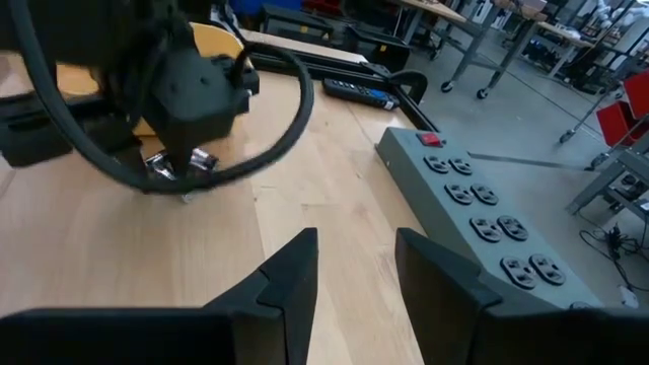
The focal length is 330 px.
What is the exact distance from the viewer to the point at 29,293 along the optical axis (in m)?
0.202

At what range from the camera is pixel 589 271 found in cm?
177.9

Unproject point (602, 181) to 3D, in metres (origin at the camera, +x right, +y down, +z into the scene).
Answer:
(1.817, -0.014, 2.131)

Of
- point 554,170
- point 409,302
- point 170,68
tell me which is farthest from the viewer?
point 554,170

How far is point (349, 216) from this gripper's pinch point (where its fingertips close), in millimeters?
233

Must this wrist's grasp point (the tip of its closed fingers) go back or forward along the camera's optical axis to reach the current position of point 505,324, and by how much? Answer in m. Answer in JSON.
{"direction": "back", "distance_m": 0.058}

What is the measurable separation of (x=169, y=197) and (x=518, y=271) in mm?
316

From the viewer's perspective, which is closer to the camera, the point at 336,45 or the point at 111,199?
the point at 111,199

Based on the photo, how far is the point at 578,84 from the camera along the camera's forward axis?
4.649 meters

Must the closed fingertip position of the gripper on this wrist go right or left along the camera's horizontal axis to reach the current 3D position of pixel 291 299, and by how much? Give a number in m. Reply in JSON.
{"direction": "left", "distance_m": 0.017}

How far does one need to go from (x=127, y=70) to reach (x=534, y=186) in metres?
2.710

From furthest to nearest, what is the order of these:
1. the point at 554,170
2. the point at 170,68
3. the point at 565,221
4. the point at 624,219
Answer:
1. the point at 554,170
2. the point at 624,219
3. the point at 565,221
4. the point at 170,68

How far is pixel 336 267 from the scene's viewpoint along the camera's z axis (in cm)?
28.7

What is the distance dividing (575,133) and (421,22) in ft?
6.424

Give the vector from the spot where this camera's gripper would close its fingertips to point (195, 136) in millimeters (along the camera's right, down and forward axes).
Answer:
(-90, -48, 90)

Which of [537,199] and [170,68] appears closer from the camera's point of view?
[170,68]

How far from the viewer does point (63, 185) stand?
26.6 centimetres

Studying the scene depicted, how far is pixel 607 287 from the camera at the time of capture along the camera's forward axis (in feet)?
5.641

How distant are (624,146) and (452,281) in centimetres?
372.7

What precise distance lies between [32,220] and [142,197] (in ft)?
0.238

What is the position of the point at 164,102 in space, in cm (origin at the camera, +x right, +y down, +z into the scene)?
(-9.2, -4.6, 18.6)

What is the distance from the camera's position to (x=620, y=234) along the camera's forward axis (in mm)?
2150

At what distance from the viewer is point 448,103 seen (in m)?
3.088

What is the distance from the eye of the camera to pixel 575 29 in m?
4.396

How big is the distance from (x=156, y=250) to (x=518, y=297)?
0.251 m

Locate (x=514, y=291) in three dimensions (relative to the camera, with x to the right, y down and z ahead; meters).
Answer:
(0.038, 0.021, 0.065)

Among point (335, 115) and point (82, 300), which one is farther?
point (335, 115)
